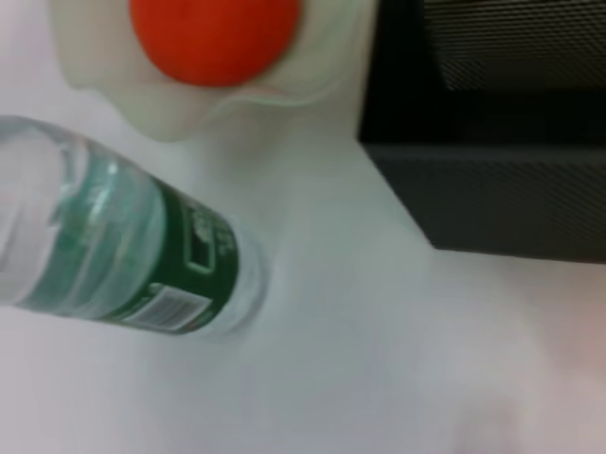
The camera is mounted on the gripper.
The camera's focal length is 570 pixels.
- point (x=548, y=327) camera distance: 21.6 centimeters.
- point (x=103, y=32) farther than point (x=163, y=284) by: 10.4 centimeters.
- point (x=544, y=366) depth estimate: 21.2 centimeters.
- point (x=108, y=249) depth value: 17.8 centimeters.
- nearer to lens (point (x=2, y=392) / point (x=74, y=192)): Point (x=74, y=192).
